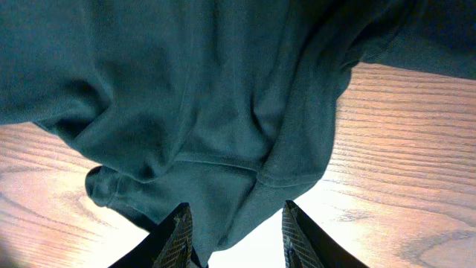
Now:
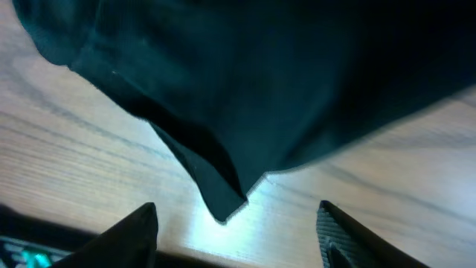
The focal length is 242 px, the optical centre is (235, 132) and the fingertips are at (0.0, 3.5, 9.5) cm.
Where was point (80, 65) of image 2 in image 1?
[111, 205]
